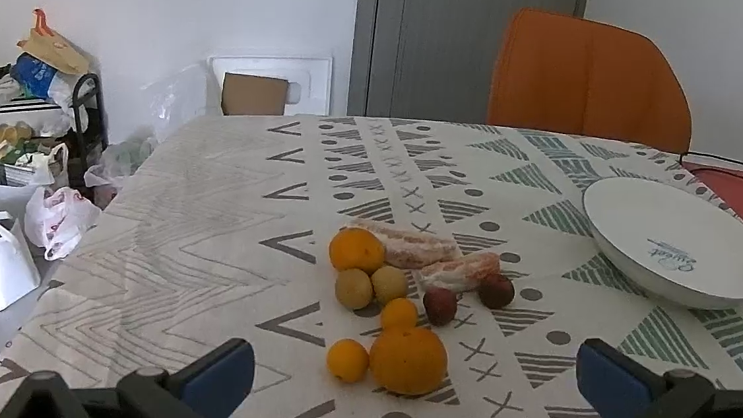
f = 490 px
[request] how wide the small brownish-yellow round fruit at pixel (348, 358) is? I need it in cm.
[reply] 2.3 cm.
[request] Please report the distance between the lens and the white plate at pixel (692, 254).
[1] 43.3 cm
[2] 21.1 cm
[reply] [1]
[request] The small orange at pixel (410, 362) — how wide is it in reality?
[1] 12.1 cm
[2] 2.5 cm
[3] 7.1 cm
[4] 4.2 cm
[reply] [4]
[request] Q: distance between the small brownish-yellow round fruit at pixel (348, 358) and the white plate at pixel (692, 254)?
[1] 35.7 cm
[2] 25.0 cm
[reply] [1]
